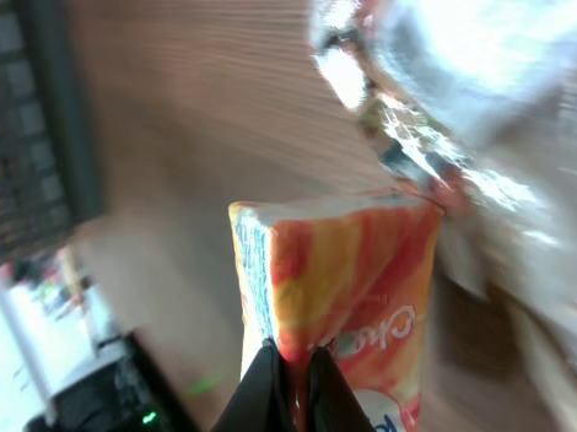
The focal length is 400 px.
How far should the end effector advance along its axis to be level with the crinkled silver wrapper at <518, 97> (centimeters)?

2.2cm

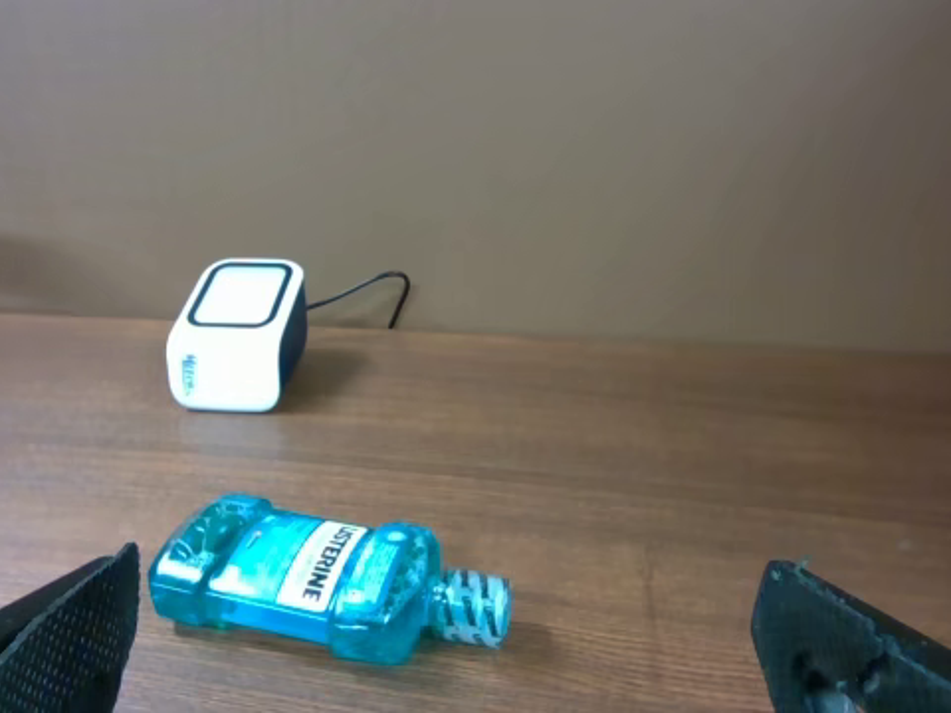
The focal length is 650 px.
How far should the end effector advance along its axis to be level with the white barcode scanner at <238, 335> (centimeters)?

37.3cm

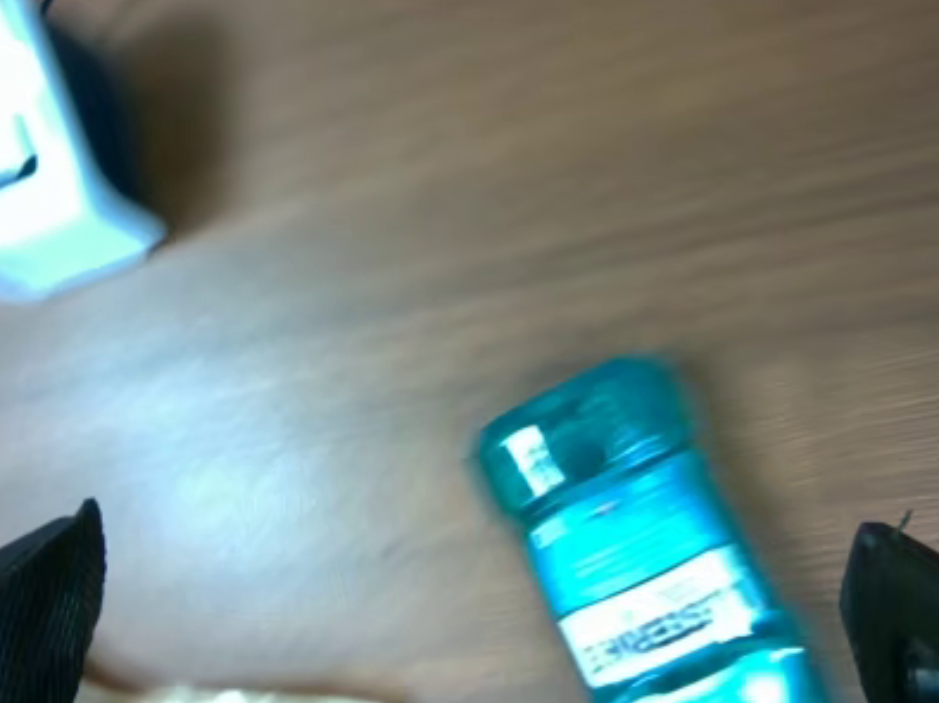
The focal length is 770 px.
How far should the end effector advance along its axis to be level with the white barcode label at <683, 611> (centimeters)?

10.9cm

